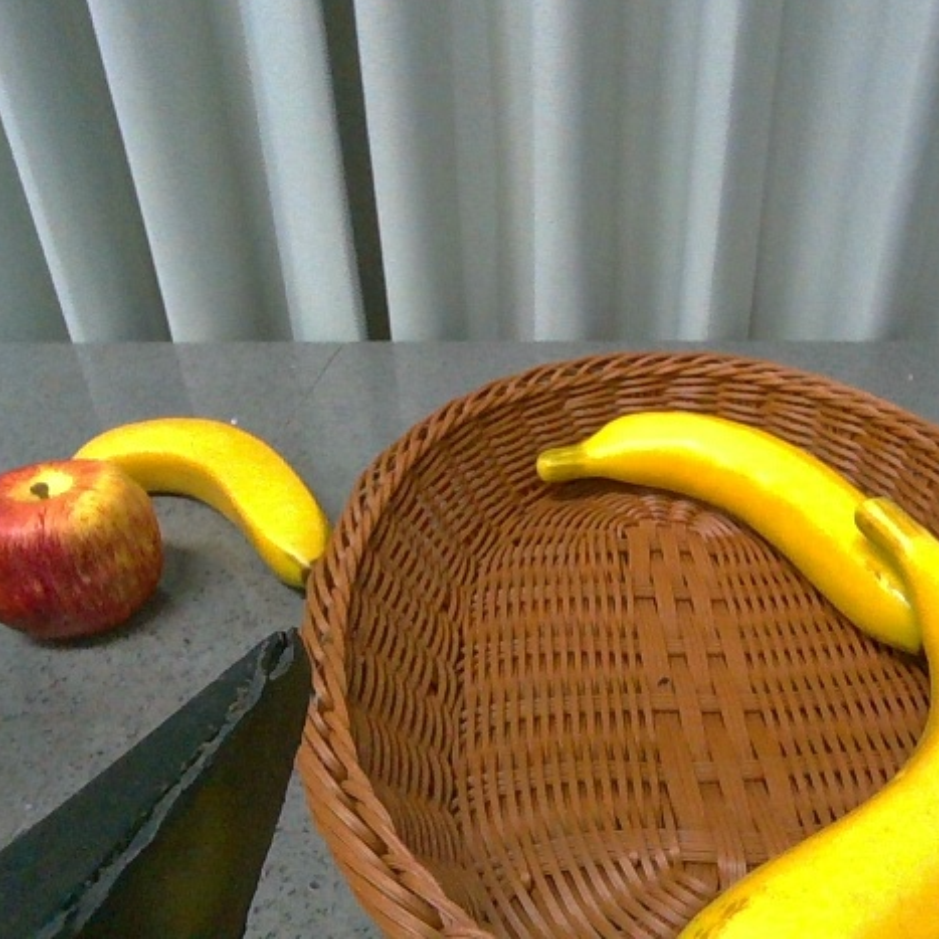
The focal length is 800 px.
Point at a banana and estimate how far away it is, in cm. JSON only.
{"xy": [210, 461], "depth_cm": 39.5}
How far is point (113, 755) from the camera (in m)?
0.282
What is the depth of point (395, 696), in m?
0.258
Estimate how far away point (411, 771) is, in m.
0.239
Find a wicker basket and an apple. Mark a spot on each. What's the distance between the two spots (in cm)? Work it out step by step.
Wicker basket: at (590, 702), depth ≈ 28.4 cm
Apple: at (57, 541), depth ≈ 30.6 cm
Offset across the image ≈ 21.1 cm
Depth offset = 30.6 - 28.4 = 2.2 cm
Straight-line distance = sqrt(offset across the image^2 + depth offset^2) = sqrt(21.1^2 + 2.2^2) = 21.2 cm
